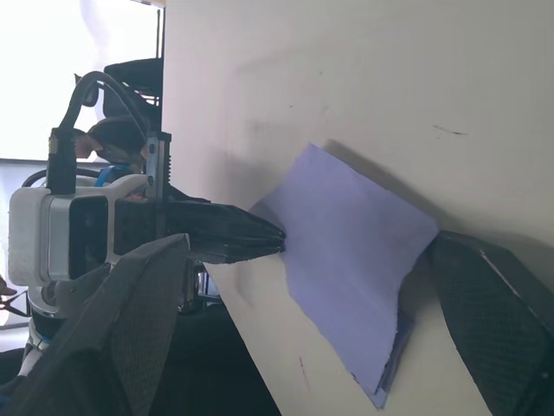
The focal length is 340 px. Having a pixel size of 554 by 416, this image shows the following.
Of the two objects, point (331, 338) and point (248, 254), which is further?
point (248, 254)

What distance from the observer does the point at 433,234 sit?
9.5cm

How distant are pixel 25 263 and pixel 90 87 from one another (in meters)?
0.10

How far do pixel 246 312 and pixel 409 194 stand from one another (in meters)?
0.17

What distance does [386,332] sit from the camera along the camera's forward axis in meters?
0.11

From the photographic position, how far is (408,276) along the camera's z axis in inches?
4.14

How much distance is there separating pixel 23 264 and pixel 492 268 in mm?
181

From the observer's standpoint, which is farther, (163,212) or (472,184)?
(163,212)

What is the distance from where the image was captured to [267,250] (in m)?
0.18

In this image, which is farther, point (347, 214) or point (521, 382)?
point (347, 214)

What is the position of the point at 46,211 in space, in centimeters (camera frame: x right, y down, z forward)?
(-10.7, 0.3, 15.5)

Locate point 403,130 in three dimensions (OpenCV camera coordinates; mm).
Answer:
(41, -24, 109)

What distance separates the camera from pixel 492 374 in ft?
0.23

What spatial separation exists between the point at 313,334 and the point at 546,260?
0.339ft

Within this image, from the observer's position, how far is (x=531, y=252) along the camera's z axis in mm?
78

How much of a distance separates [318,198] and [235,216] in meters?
0.06

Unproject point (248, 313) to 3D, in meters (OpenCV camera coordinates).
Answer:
(-0.021, 0.077, 0.243)

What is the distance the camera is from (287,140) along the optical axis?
0.18 metres

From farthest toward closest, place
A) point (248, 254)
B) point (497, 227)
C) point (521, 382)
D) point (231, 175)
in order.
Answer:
point (231, 175) > point (248, 254) > point (497, 227) > point (521, 382)

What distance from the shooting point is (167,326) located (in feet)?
0.27

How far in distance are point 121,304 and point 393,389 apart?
0.305ft

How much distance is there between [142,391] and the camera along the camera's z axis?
0.07 meters

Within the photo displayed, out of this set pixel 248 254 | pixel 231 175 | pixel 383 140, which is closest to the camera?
pixel 383 140
